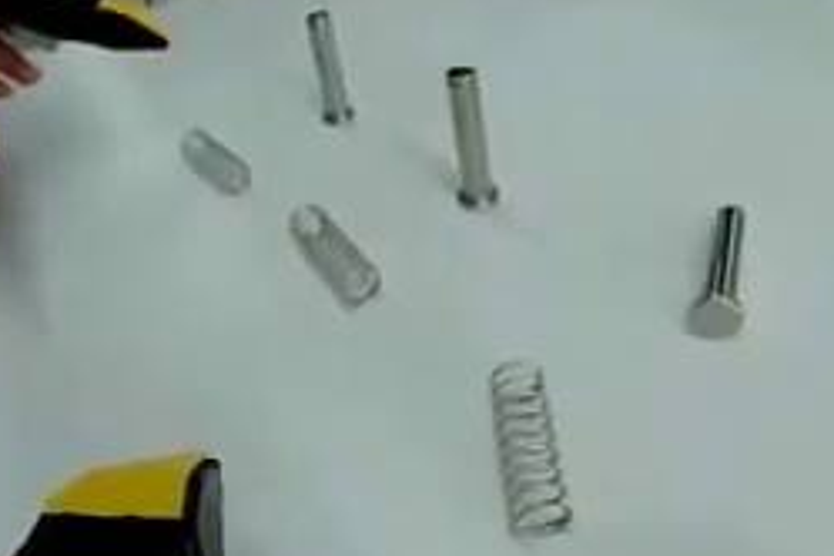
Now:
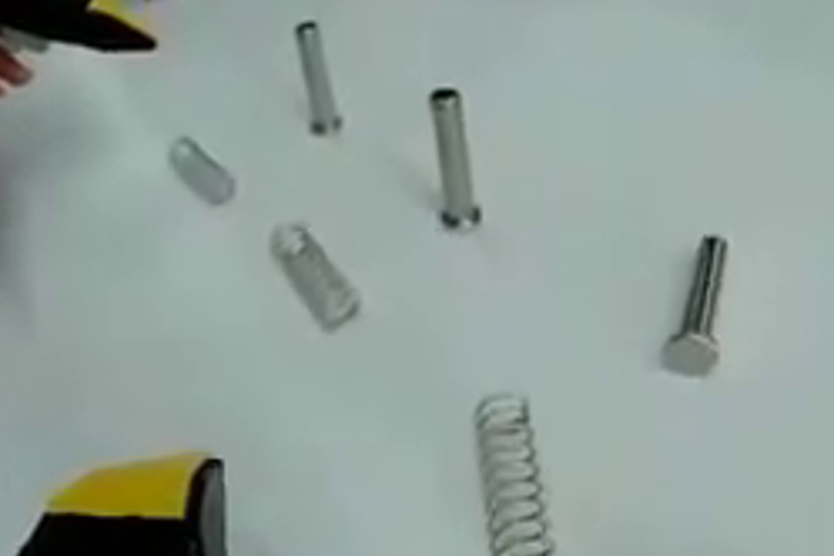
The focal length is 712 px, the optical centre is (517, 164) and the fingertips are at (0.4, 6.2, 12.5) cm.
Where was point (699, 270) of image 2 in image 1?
[718, 237]
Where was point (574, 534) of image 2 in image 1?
[593, 501]
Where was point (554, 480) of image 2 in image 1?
[567, 450]
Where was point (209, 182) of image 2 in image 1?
[223, 172]
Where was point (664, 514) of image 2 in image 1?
[686, 476]
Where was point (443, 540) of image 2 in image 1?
[453, 521]
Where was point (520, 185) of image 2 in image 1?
[536, 166]
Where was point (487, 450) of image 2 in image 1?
[501, 417]
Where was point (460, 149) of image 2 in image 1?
[477, 127]
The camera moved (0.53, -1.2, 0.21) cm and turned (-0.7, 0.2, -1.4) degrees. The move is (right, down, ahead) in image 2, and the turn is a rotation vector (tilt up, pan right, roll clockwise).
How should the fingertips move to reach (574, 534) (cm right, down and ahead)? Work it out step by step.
Same point in image 1: (593, 501)
Lens distortion: too large to triangulate
Estimated depth ≈ 17.2 cm
Right of the camera ≈ 1.5 cm
Down from the camera ≈ 9.9 cm
Offset = (right, down, depth) − fingertips = (1.5, 9.9, 17.2) − (0.4, 6.2, 12.5) = (1.1, 3.7, 4.7) cm
Between the fingers? no
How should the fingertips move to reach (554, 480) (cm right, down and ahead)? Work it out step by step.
Same point in image 1: (567, 450)
Lens distortion: too large to triangulate
Estimated depth ≈ 18.8 cm
Right of the camera ≈ 1.0 cm
Down from the camera ≈ 9.0 cm
Offset = (right, down, depth) − fingertips = (1.0, 9.0, 18.8) − (0.4, 6.2, 12.5) = (0.6, 2.8, 6.3) cm
Between the fingers? no
